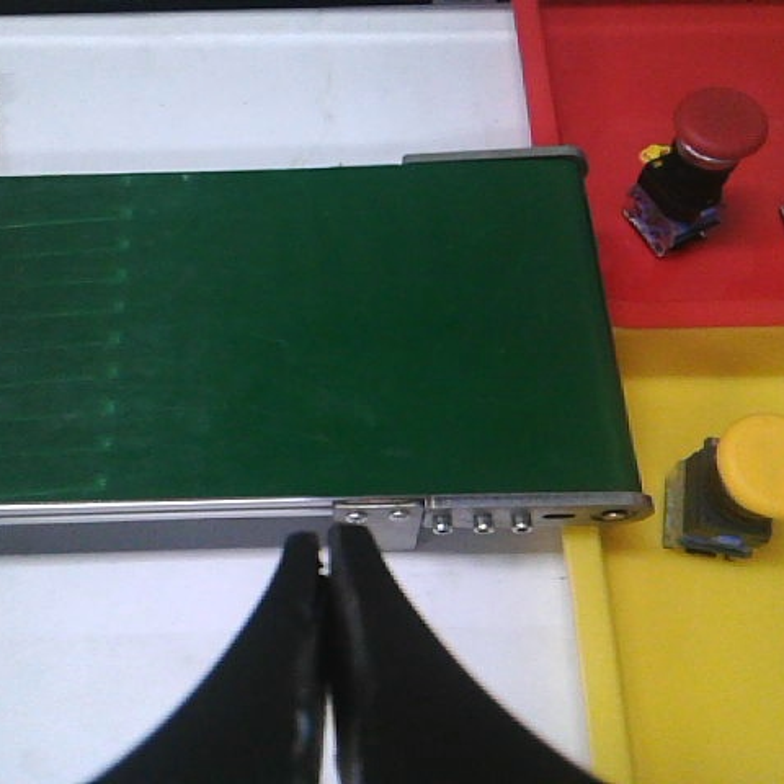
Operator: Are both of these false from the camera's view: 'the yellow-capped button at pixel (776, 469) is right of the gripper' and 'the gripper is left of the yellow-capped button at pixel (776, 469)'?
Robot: no
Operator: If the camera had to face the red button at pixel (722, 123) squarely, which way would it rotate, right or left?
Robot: right
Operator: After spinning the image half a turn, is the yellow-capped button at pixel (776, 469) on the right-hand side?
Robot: no
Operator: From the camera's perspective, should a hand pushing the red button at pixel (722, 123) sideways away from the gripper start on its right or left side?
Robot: left
